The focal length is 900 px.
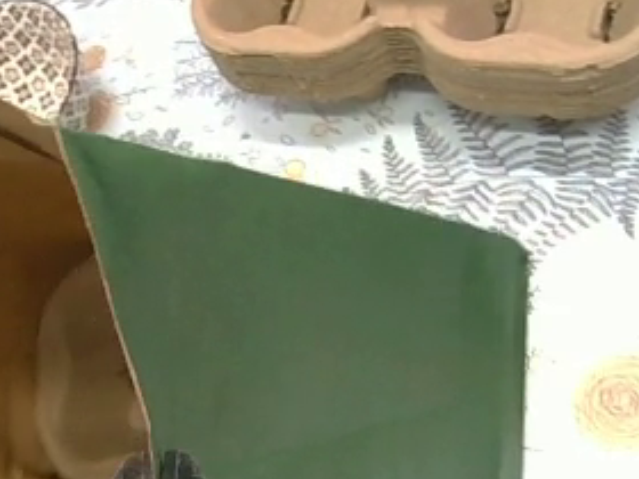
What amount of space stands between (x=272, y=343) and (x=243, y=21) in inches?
12.13

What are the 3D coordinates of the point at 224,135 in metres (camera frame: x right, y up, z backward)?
(-0.053, 0.056, -0.499)

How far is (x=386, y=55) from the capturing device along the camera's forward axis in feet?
1.390

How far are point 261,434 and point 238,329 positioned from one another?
2.2 centimetres

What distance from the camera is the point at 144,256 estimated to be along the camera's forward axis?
141mm

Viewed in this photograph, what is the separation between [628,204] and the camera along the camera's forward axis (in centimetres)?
42.0

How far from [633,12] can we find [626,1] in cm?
1.5

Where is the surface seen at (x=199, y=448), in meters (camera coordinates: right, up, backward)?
(-0.020, -0.036, -0.150)

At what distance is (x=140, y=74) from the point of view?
537mm

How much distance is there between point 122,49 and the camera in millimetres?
550

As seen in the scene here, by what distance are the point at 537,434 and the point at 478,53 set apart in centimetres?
15.8

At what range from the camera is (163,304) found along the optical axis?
144 mm

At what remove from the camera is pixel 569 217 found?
0.425 meters

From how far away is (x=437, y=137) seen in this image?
1.513 feet

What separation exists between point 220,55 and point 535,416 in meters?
0.215

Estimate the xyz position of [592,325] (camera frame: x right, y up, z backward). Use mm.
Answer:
(114, -37, -401)

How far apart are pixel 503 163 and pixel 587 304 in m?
0.081

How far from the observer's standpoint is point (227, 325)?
16.4cm
